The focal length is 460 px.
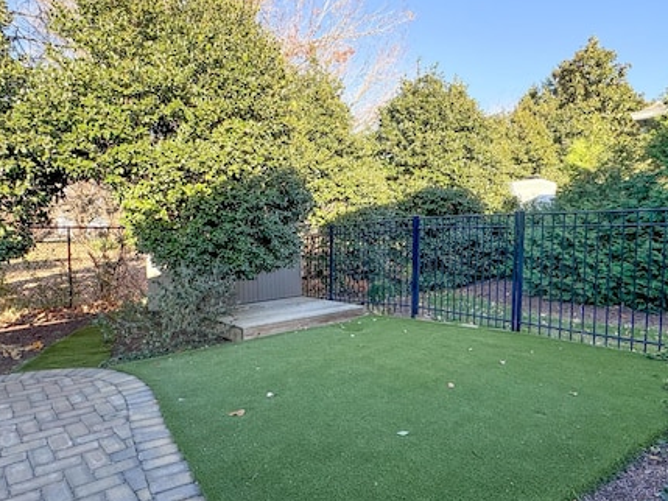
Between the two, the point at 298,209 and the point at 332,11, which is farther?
the point at 332,11

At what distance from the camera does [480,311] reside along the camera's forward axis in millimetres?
7575

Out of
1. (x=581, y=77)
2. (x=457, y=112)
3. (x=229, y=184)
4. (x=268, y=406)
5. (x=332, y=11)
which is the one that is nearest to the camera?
(x=268, y=406)

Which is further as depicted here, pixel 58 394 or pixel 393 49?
pixel 393 49

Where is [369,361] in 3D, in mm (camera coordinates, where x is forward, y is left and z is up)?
(4734, -361, -1157)

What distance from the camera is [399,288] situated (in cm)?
879

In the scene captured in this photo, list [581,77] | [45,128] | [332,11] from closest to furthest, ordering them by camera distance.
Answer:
[45,128], [332,11], [581,77]

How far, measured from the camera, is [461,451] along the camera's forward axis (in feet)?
9.18

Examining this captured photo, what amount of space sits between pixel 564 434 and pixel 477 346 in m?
2.28

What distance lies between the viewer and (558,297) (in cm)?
844

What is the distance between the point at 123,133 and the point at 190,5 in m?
2.18

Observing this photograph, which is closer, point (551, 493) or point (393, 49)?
point (551, 493)

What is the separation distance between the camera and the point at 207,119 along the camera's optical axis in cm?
611

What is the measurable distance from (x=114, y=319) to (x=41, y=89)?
122 inches

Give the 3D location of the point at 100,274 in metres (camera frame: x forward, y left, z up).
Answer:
(8.09, 4.27, -0.44)

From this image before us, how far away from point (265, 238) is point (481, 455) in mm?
4456

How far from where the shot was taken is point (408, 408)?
349 cm

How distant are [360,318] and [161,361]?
3.25 meters

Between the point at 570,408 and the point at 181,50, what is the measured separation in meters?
5.90

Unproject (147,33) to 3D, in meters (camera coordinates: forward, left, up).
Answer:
(6.06, 2.52, 2.91)

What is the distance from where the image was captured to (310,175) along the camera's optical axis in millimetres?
8887

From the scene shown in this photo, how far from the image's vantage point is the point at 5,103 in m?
5.08

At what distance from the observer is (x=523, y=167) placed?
58.5ft
